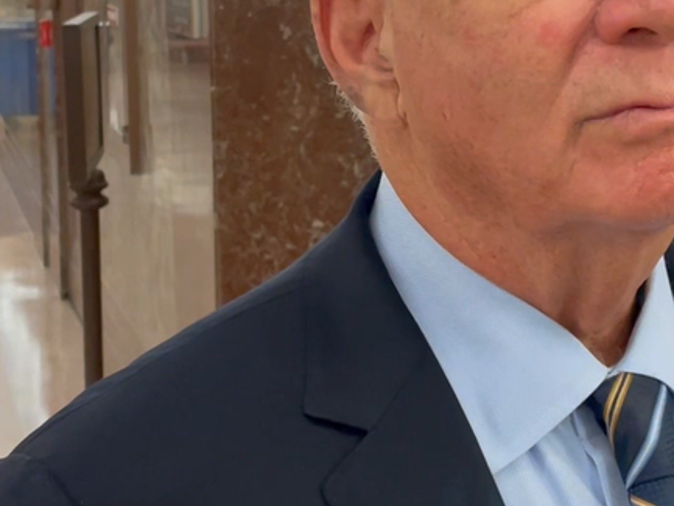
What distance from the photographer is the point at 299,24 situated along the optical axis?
3713mm

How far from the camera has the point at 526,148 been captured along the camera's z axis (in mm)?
1016

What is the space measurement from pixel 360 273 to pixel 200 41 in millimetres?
2852

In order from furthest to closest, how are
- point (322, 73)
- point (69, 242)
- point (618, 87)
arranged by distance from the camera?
point (69, 242), point (322, 73), point (618, 87)

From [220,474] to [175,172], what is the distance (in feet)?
11.8

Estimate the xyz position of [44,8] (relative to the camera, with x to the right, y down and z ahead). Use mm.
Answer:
(-1615, -1352, 8273)

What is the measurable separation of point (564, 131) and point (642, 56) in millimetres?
72

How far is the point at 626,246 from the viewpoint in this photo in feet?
3.56

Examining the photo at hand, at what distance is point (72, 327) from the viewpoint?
6.80 m

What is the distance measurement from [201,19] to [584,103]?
296 centimetres

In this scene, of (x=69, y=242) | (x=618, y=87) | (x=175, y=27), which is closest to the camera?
(x=618, y=87)

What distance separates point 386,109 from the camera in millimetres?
1129

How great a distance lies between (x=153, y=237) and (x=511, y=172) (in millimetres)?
4142

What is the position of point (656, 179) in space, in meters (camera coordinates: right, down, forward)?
(0.21, -0.05, 0.99)

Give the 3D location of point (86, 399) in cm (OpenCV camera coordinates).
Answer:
(-17, 10, 105)

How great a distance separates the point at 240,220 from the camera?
3.80 meters

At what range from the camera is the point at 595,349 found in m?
1.17

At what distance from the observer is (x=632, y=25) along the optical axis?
3.21ft

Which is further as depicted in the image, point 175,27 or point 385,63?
point 175,27

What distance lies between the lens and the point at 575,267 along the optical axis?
43.6 inches

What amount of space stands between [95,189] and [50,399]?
2498mm

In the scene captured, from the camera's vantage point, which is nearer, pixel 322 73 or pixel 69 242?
pixel 322 73
